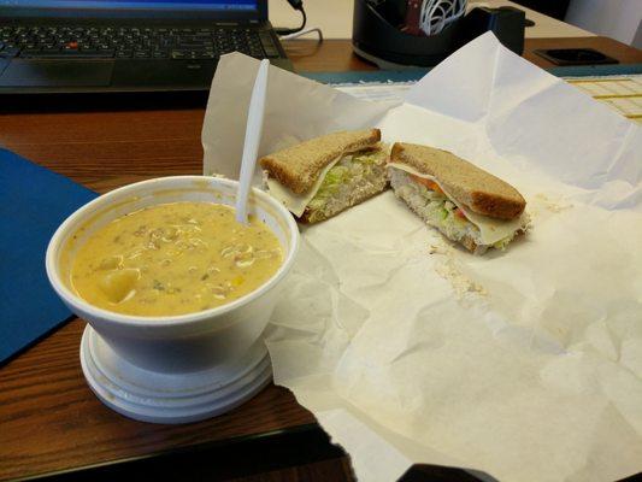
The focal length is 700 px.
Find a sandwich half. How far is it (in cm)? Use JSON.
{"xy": [457, 197], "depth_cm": 49.2}
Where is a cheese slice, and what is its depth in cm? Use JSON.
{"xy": [479, 221], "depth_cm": 47.8}
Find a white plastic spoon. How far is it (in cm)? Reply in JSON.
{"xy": [252, 140], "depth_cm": 39.2}
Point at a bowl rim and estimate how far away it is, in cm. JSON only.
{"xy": [160, 319], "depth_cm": 30.0}
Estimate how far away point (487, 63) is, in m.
0.583
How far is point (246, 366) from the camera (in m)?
0.348
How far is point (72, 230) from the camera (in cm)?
34.5
